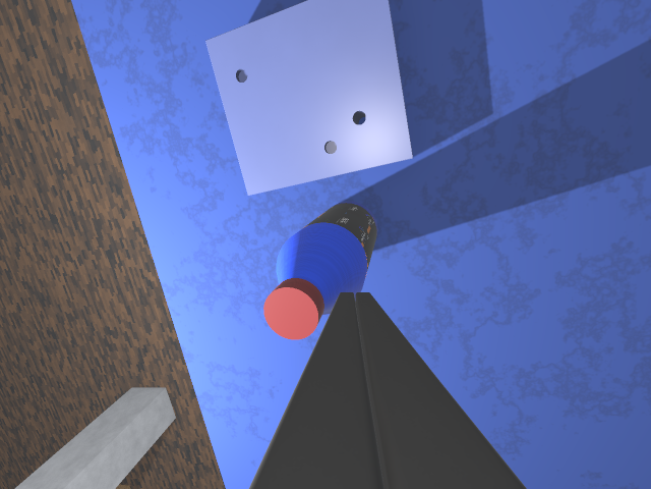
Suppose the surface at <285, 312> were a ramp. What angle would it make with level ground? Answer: 0 degrees
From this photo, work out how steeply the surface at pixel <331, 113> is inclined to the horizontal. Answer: 0 degrees
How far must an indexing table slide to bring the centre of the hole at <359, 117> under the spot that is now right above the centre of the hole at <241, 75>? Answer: 5 inches
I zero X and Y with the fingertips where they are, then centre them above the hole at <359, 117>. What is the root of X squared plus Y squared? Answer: 4 inches
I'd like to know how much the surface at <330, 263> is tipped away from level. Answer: 65 degrees
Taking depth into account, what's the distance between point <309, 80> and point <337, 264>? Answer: 7 inches
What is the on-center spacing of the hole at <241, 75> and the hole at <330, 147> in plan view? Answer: 4 inches
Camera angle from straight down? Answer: 20 degrees
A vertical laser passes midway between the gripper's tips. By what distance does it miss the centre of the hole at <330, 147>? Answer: 3 inches
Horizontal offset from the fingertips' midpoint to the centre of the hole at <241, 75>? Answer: 7 inches
